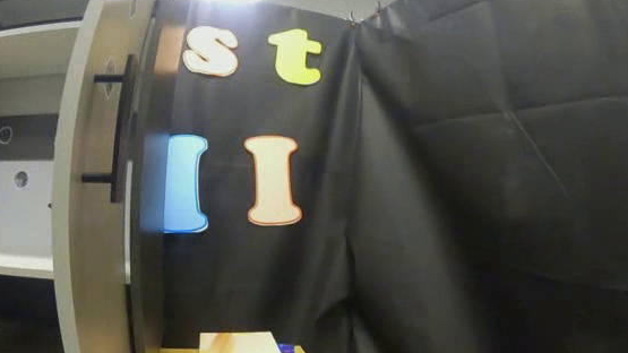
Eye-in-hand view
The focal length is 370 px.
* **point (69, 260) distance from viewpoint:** 22.3 centimetres
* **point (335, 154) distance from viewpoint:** 122.1 centimetres
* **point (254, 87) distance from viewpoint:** 113.3 centimetres
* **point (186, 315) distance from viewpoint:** 88.8 centimetres
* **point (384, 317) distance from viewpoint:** 95.8 centimetres
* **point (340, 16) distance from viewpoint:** 144.4 centimetres
